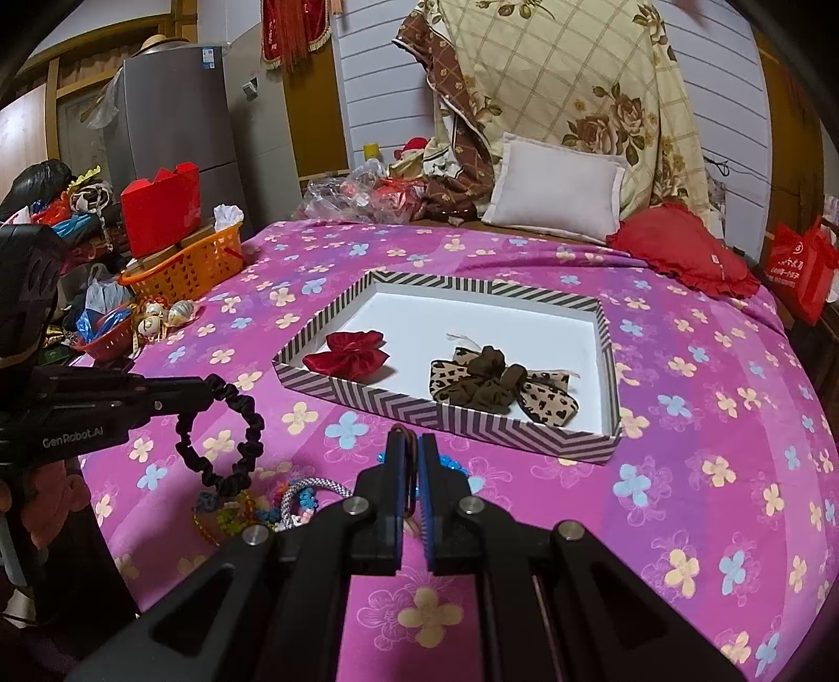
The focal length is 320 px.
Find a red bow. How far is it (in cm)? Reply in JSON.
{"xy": [346, 354], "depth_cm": 32.4}
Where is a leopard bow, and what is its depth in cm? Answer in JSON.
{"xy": [500, 385], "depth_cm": 26.0}
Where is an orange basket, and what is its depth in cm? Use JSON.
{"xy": [183, 267], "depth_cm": 54.0}
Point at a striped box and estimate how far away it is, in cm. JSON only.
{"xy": [450, 416], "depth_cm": 24.5}
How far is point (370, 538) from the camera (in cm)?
6.9
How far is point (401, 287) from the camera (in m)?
0.456
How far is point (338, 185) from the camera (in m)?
0.990
